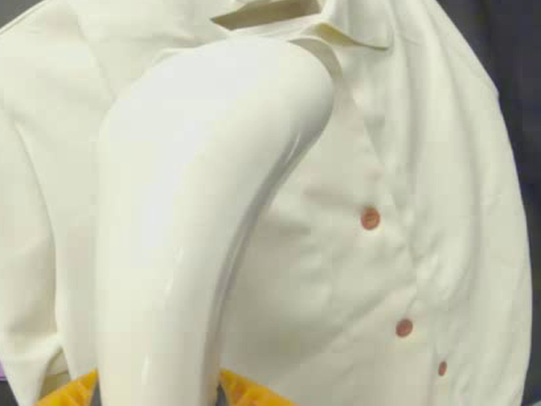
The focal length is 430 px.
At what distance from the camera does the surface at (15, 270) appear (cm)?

18.6 cm

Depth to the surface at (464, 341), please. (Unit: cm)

32.2 cm

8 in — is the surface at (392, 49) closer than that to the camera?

no

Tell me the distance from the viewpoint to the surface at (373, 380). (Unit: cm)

26.4 cm

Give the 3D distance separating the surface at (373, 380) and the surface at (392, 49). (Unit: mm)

260 mm

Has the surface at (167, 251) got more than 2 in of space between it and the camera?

yes

